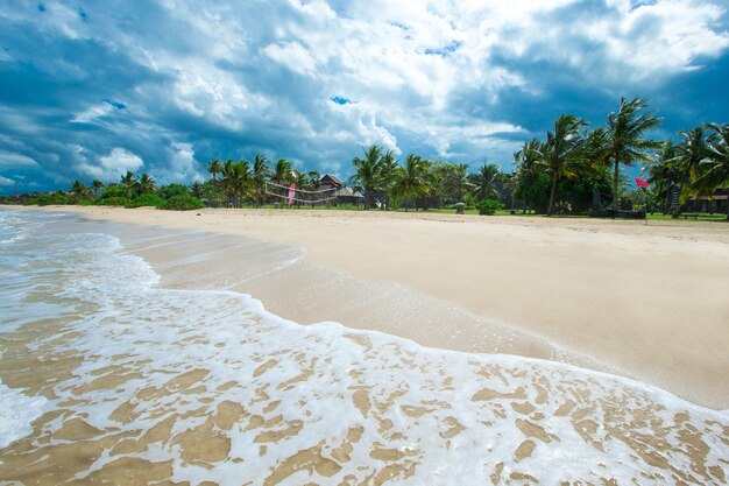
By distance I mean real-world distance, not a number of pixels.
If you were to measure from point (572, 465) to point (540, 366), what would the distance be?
39.8 inches

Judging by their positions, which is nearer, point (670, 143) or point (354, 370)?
point (354, 370)

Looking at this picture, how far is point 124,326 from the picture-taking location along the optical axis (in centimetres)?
329

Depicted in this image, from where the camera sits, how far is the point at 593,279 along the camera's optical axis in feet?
15.2

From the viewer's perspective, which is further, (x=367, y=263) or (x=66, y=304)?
(x=367, y=263)

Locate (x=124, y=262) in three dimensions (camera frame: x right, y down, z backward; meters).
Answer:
(-4.93, 0.41, -6.69)

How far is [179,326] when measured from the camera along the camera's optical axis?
330cm

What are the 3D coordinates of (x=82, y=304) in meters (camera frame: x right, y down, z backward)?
(-3.41, 0.74, -3.94)

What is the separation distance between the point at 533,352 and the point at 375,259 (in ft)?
12.6

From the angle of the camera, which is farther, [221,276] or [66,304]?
[221,276]

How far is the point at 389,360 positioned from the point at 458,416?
2.51 feet

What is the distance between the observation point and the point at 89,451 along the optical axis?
1.65m

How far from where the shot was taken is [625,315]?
330cm

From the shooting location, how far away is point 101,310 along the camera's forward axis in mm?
3744

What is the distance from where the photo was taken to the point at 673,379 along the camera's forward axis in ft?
7.49

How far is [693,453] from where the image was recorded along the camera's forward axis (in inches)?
63.8

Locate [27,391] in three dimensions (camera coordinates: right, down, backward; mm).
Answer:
(-2255, 989, -2186)

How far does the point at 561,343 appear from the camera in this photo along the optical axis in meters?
2.83

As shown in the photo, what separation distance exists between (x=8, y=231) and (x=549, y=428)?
23.3m

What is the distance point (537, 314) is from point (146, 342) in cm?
383

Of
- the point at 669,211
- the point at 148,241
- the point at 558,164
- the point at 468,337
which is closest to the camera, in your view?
the point at 468,337

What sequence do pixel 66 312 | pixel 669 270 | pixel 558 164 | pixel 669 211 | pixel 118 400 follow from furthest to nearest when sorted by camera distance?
pixel 669 211, pixel 558 164, pixel 669 270, pixel 66 312, pixel 118 400

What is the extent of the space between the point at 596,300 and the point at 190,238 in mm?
11288
